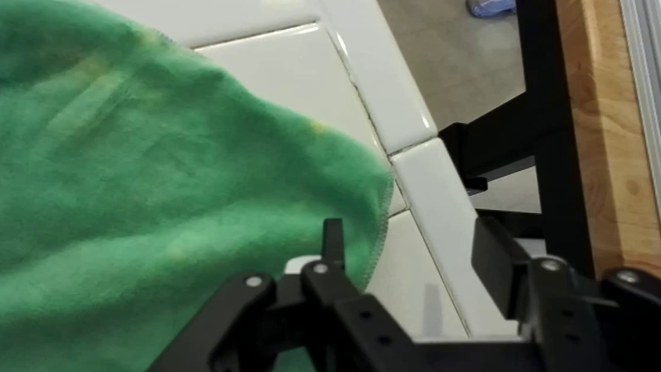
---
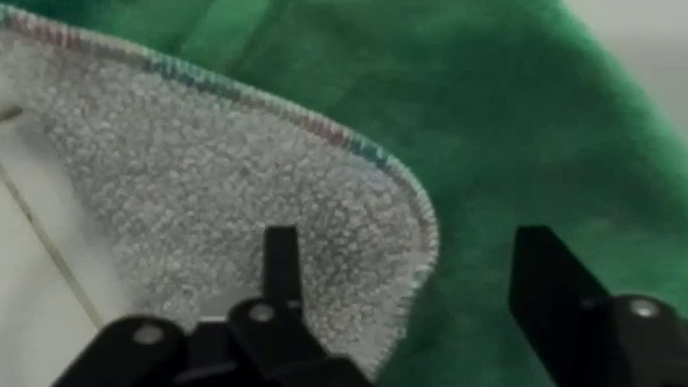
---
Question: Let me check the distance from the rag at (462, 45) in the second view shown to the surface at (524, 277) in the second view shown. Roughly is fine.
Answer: 52 millimetres.

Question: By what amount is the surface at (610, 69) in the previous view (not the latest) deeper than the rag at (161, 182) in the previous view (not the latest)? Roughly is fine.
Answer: 218 millimetres.

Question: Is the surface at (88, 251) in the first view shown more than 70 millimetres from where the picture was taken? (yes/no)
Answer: Yes.

